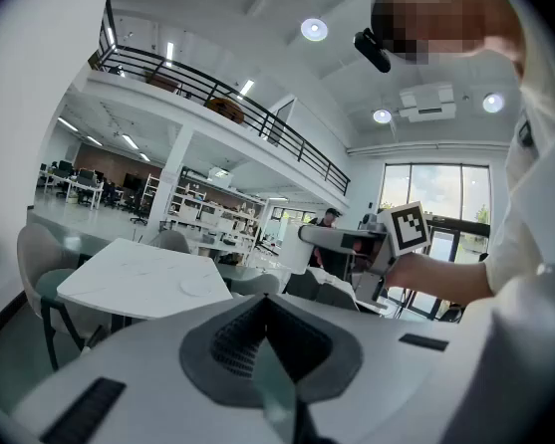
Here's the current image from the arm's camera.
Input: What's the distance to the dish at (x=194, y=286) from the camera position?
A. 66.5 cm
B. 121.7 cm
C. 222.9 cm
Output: A
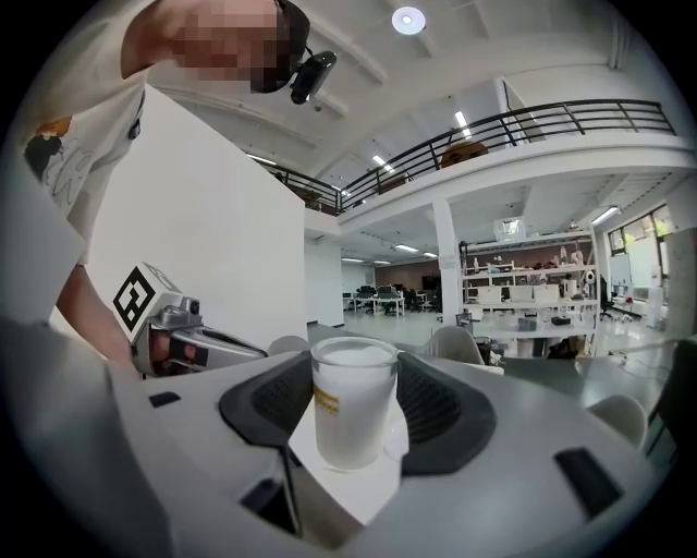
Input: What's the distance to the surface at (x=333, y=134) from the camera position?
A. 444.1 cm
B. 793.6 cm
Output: A
